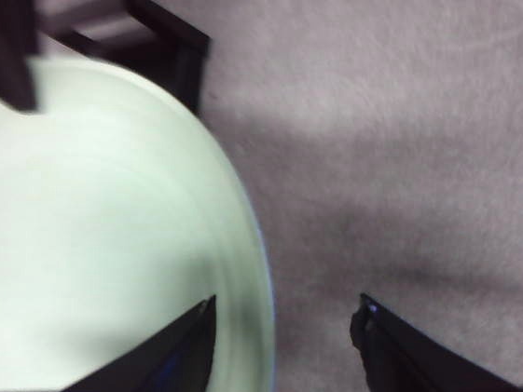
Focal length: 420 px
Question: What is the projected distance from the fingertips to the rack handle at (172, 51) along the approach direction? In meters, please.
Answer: 0.244 meters

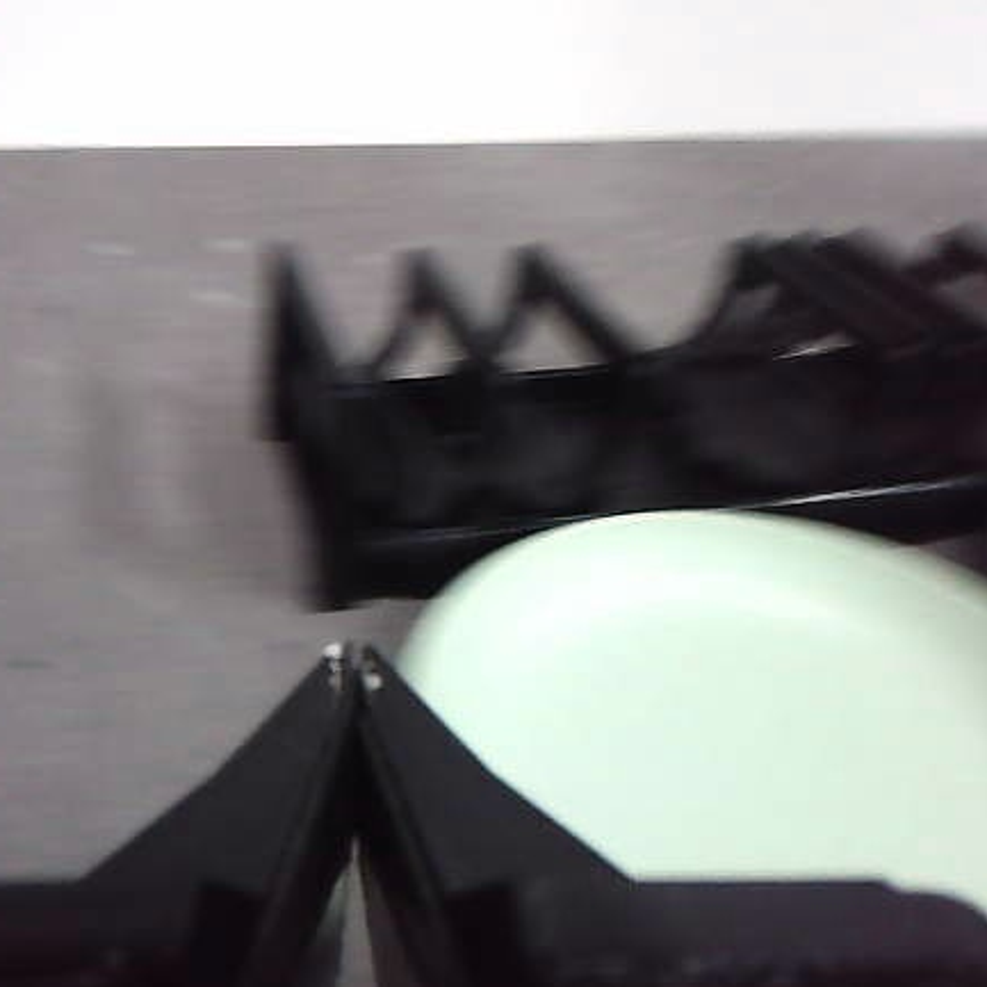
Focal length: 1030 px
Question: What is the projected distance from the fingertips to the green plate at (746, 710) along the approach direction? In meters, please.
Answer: 0.147 meters

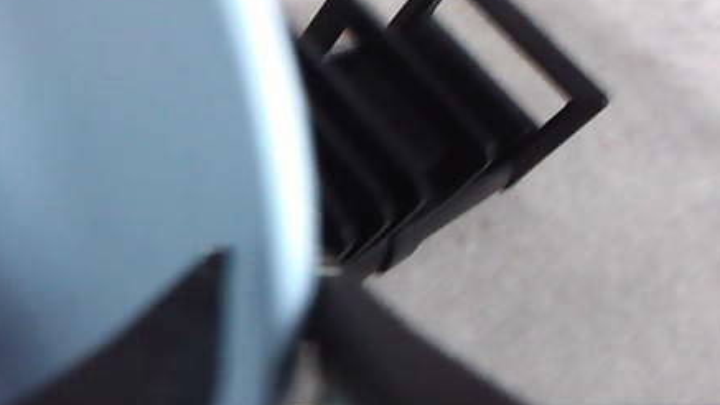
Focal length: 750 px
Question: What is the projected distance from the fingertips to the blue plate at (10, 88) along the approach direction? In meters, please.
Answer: 0.076 meters

